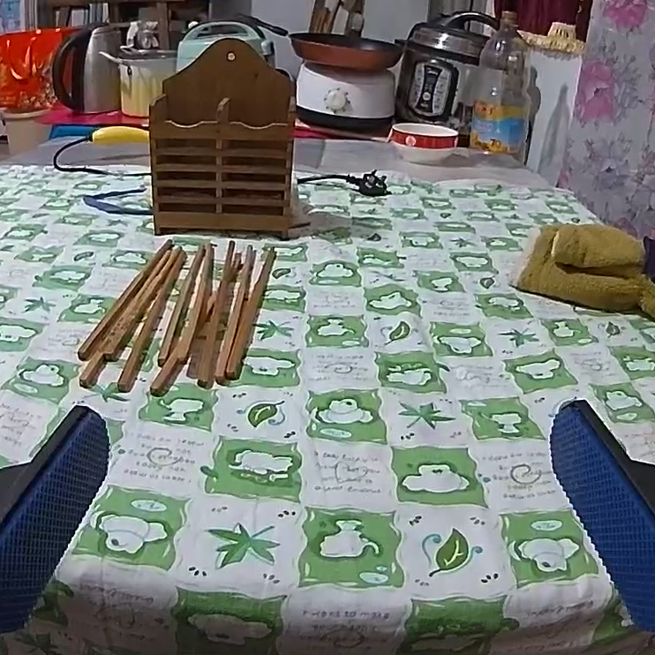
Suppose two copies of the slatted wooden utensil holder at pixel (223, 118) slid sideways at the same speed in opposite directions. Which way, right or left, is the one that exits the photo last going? right
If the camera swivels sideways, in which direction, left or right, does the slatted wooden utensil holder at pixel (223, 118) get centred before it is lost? left
